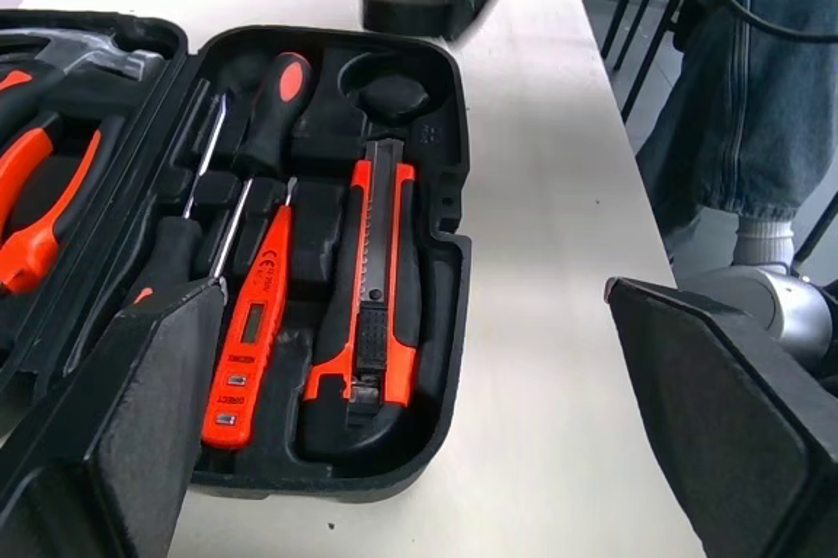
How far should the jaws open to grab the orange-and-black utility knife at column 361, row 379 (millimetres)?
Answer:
34 millimetres.
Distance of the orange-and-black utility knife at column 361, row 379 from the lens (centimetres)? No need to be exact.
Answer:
20 centimetres.
